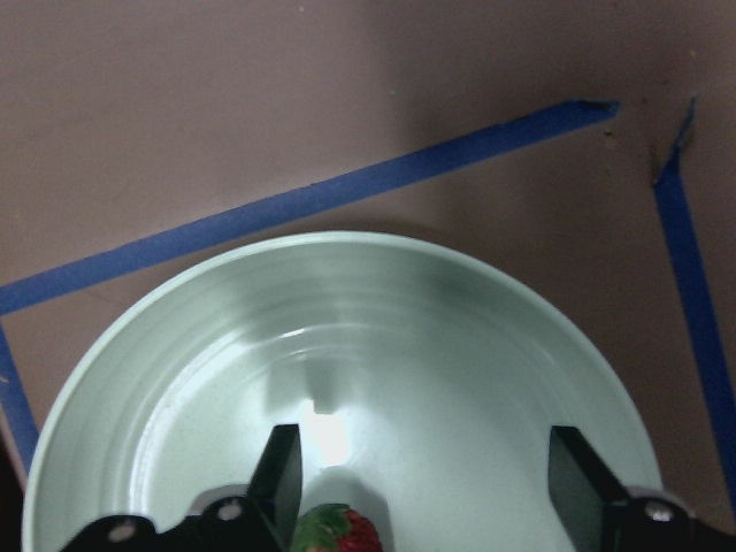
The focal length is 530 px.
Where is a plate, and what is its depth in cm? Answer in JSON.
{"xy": [426, 373], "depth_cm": 18.3}
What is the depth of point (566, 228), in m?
0.184
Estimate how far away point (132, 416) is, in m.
0.180
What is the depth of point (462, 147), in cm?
18.3
